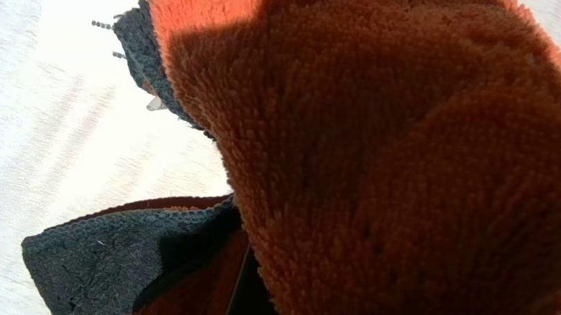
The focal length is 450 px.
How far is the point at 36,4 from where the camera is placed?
19.3 centimetres

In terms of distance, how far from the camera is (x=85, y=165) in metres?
0.205

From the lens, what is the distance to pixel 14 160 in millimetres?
207

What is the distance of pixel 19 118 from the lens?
203 millimetres

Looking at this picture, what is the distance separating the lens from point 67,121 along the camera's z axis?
0.662 ft

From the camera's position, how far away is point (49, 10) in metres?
0.193

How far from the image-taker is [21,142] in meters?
0.205

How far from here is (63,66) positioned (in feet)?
0.647

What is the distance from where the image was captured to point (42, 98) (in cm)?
20.0

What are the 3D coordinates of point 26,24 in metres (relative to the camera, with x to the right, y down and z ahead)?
(-0.105, -0.055, 0.195)
